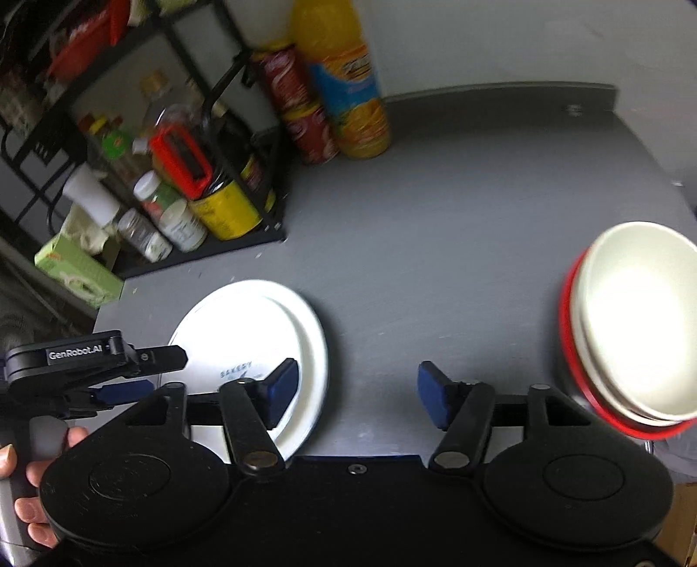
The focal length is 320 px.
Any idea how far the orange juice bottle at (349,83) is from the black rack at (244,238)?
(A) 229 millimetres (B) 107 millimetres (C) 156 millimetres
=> (A) 229 millimetres
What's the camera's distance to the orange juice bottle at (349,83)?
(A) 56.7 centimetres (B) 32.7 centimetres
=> (B) 32.7 centimetres
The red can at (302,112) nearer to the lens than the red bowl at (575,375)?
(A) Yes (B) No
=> (B) No
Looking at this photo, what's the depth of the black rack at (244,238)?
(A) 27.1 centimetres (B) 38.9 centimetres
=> (B) 38.9 centimetres
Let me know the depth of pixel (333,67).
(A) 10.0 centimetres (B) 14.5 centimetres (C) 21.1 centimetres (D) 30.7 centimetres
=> (D) 30.7 centimetres
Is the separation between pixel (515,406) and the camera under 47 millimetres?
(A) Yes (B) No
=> (B) No
